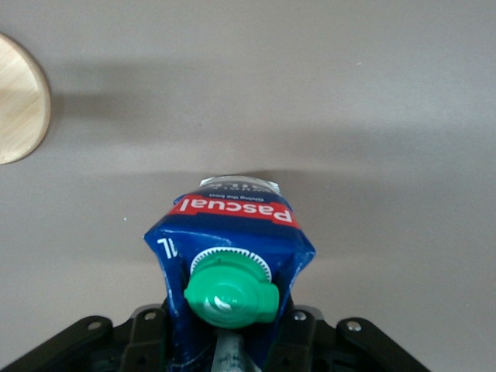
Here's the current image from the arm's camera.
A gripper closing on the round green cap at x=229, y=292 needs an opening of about 35 millimeters.
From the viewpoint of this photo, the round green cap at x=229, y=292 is 109 millimeters away.
